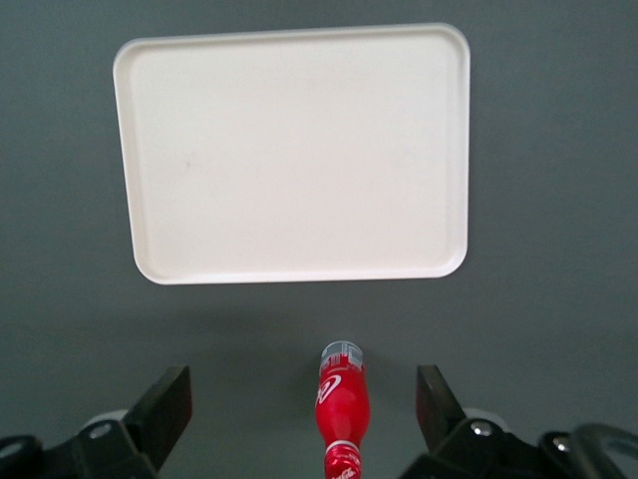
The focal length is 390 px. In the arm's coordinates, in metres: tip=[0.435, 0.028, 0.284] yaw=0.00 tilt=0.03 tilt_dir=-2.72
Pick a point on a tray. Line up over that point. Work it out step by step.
Tray: pixel (295, 150)
Where the gripper would land: (324, 250)
Gap right in the picture ≈ -0.029 m
Gap up in the picture ≈ 0.113 m
Picture right, in the arm's axes = (cos(yaw), sin(yaw)) = (cos(0.00), sin(0.00)) = (1.000, 0.000)
Picture up, in the arm's axes = (-sin(yaw), cos(yaw)) = (0.000, 1.000)
Move = gap right × picture right + gap up × picture up = -0.029 × (1.000, 0.000) + 0.113 × (0.000, 1.000) = (-0.029, 0.113) m
Target = tip + move = (0.435, 0.028) + (-0.029, 0.113) = (0.406, 0.141) m
Length of the move = √((-0.029)² + 0.113²) = 0.117 m
Lined up before moving (within 0.02 m)? 0.117 ≥ 0.02, so no
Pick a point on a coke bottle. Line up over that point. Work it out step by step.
Coke bottle: pixel (342, 404)
Where the gripper would land: (324, 250)
Gap right in the picture ≈ 0.018 m
Gap up in the picture ≈ -0.120 m
Picture right, in the arm's axes = (cos(yaw), sin(yaw)) = (cos(0.00), sin(0.00)) = (1.000, 0.000)
Picture up, in the arm's axes = (-sin(yaw), cos(yaw)) = (0.000, 1.000)
Move = gap right × picture right + gap up × picture up = 0.018 × (1.000, 0.000) + (-0.120) × (0.000, 1.000) = (0.018, -0.120) m
Target = tip + move = (0.435, 0.028) + (0.018, -0.120) = (0.453, -0.092) m
Length of the move = √(0.018² + (-0.120)²) = 0.121 m
Lined up before moving (within 0.02 m)? 0.121 ≥ 0.02, so no
